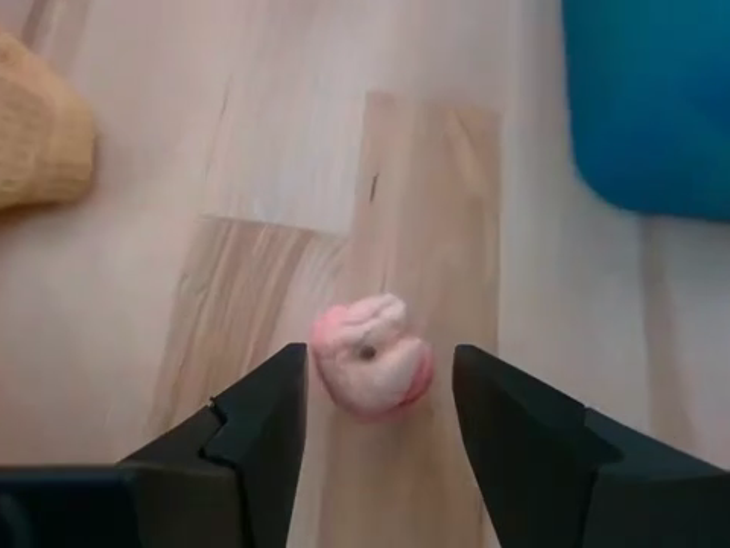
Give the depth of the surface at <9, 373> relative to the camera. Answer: 0.124 m.
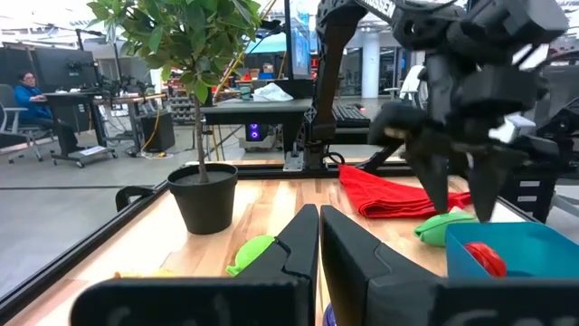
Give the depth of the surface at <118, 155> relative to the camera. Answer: 3.967 m.
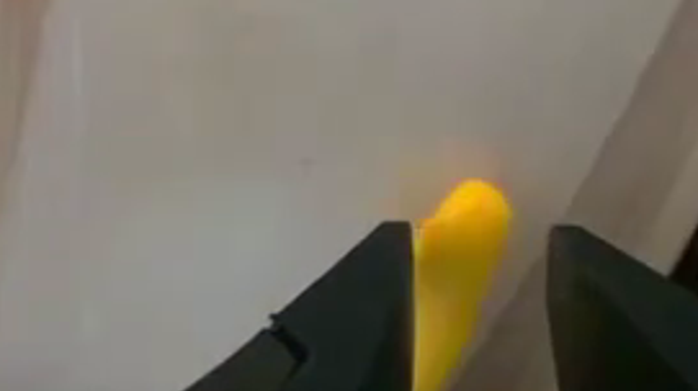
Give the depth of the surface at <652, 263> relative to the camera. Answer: 0.133 m.
